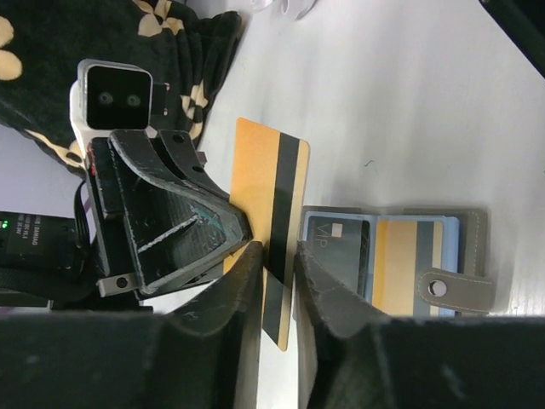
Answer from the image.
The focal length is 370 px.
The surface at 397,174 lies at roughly 28.6 centimetres from the camera.
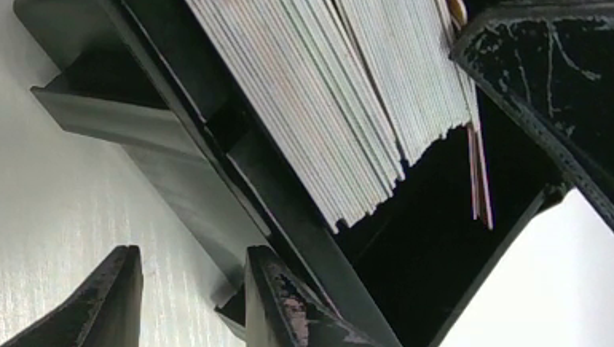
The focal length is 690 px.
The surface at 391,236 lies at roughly 24.7 centimetres from the camera.
